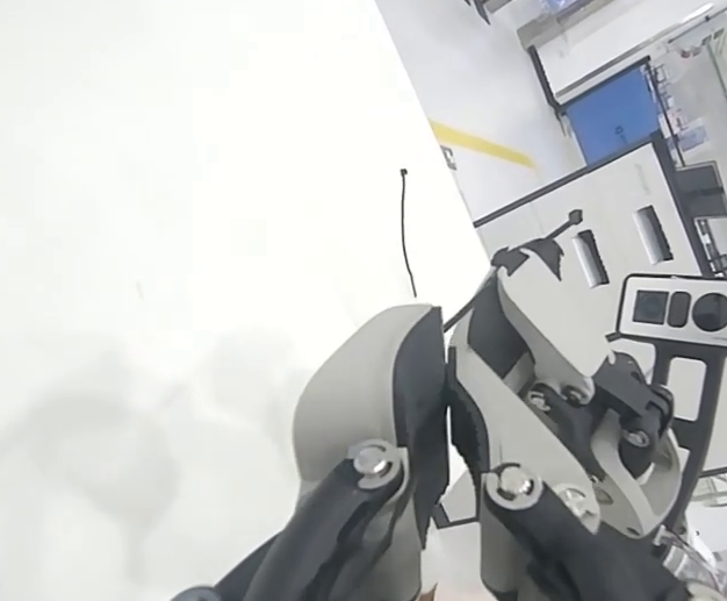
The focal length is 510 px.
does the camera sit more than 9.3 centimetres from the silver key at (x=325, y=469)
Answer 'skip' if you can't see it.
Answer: skip
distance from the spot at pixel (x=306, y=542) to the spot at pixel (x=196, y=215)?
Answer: 22.3 centimetres
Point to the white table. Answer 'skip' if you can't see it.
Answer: (x=0, y=165)
